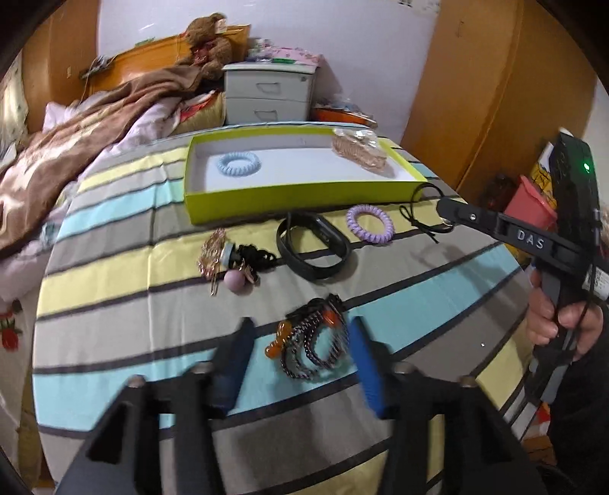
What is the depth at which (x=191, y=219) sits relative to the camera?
19.2cm

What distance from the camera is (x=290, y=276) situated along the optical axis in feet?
0.587

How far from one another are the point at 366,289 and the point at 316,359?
71 mm

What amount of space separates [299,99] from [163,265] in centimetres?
98.4

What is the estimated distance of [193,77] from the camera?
2.525ft

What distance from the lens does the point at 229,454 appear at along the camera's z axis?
9.5cm

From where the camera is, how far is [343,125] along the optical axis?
431mm

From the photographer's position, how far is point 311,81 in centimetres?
77.5

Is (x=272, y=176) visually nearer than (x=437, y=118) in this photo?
Yes

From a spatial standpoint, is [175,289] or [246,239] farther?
[246,239]

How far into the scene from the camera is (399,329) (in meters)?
0.161

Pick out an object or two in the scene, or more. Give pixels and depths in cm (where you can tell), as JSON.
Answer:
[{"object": "wristband", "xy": [314, 246], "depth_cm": 20.2}, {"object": "hair coil", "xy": [239, 163], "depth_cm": 27.1}, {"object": "bed", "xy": [152, 267], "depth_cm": 16.4}, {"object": "nightstand", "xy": [270, 93], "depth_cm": 82.6}, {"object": "cord", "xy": [423, 213]}, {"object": "shallow tray", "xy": [305, 200], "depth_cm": 21.8}]

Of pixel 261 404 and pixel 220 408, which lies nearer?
pixel 220 408

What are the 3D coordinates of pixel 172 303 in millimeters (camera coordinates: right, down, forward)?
(-92, 30, 149)

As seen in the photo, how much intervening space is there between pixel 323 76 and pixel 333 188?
4.386 ft

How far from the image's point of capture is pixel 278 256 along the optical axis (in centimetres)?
18.9

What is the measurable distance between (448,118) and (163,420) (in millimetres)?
1161

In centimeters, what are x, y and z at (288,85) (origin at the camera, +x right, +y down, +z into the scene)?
(-5.5, -75.2, 79.1)
